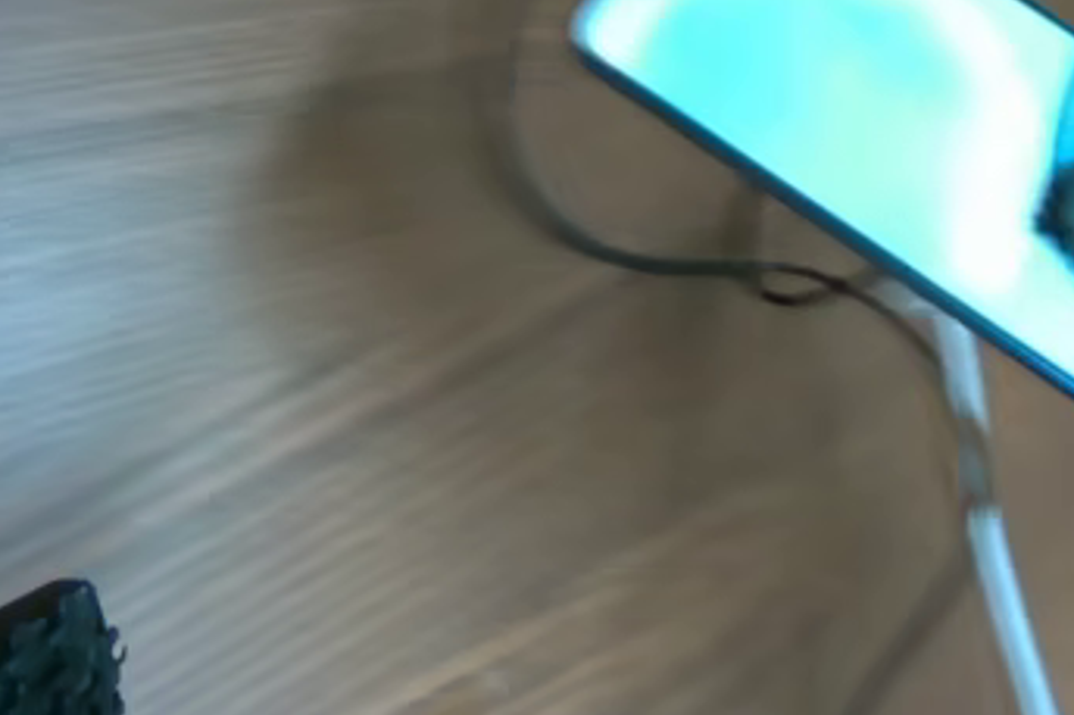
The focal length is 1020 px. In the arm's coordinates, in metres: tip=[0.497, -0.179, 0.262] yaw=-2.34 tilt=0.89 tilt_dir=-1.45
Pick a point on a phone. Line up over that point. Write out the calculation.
Phone: at (813, 35)
Where the gripper would land: (55, 522)
Gap right in the image ≈ 0.115 m
Gap up in the image ≈ 0.118 m
Image right, in the arm's axes = (cos(yaw), sin(yaw)) = (cos(-2.34), sin(-2.34)) = (-0.696, -0.718)
Image up, in the arm's axes = (-sin(yaw), cos(yaw)) = (0.718, -0.696)
Move = gap right × image right + gap up × image up = 0.115 × (-0.696, -0.718) + 0.118 × (0.718, -0.696) = (0.005, -0.165) m
Target = tip + move = (0.497, -0.179) + (0.005, -0.165) = (0.502, -0.344) m
Distance to move = √(0.005² + (-0.165)²) = 0.165 m
Already lined up (within 0.02 m)? 0.165 ≥ 0.02, so no
